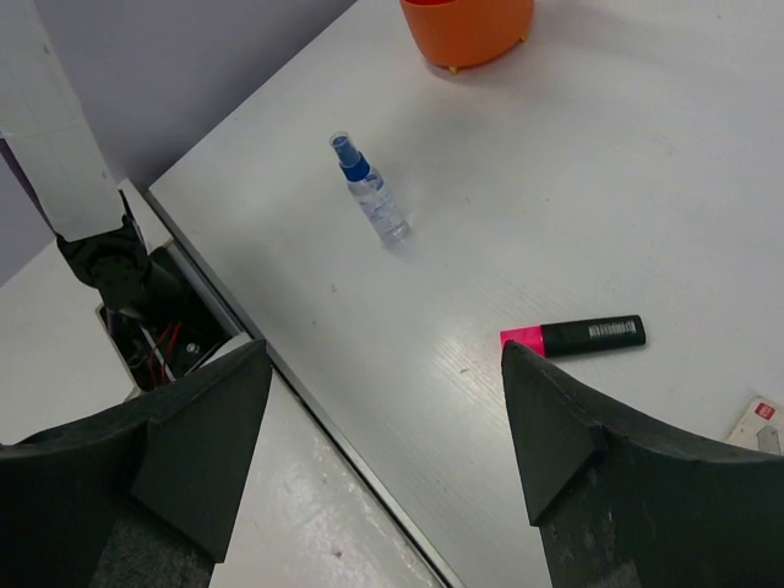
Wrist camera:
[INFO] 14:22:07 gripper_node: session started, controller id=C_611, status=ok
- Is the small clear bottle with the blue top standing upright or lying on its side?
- The small clear bottle is standing upright.
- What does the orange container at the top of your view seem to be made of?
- The orange container seems to be made of plastic.
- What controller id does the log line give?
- The log line gives the controller id as C_611.
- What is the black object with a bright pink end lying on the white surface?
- A highlighter pen, by the look of it.
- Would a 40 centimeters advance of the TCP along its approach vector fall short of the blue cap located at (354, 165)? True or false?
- False.
